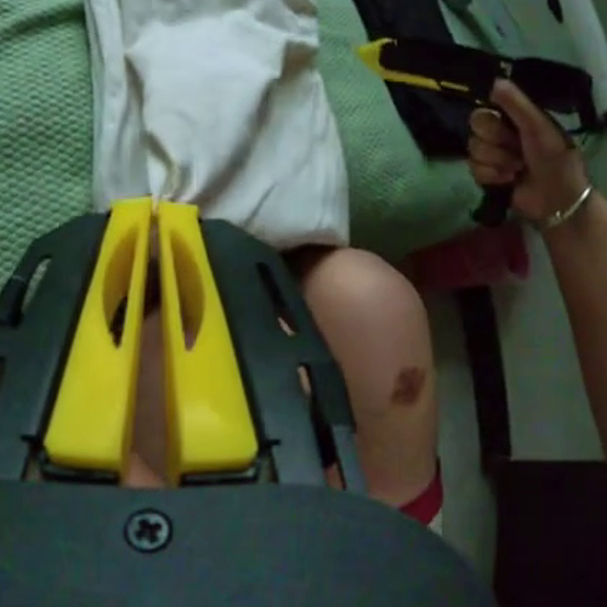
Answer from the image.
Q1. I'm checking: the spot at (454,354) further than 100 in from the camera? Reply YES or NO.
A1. NO

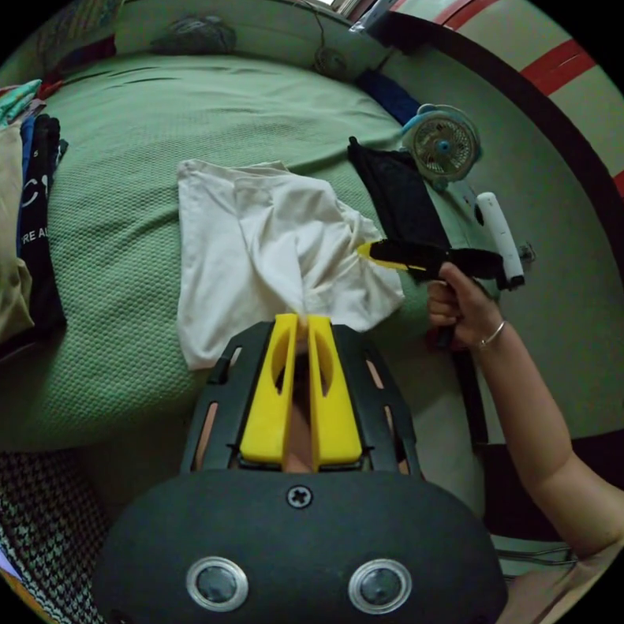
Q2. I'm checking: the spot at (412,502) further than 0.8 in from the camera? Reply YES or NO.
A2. YES

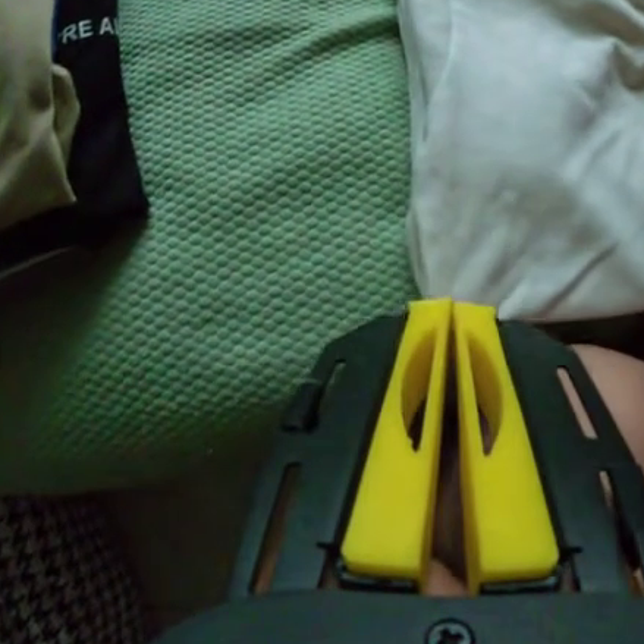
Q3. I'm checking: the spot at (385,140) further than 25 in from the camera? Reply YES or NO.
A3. NO

